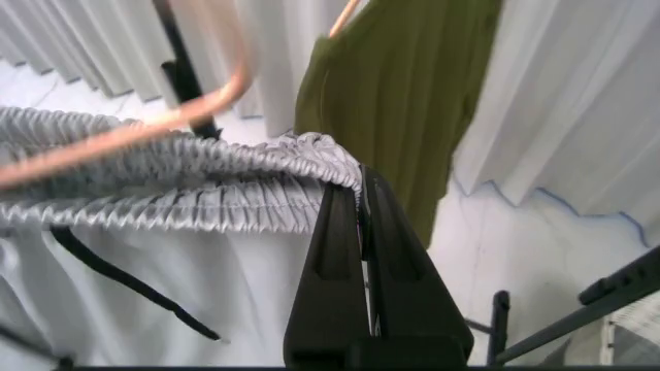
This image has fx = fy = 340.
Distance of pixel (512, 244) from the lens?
Approx. 1.132 m.
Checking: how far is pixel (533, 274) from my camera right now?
Approx. 1.068 m.
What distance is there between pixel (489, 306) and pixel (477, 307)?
Approx. 0.036 m.
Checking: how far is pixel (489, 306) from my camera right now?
Approx. 1.006 m.
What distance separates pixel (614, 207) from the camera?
Approx. 1.161 m.
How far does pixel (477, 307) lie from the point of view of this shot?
Approx. 1.003 m.
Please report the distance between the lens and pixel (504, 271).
Approx. 1.072 m.
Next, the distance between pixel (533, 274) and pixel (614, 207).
Approx. 0.417 m.
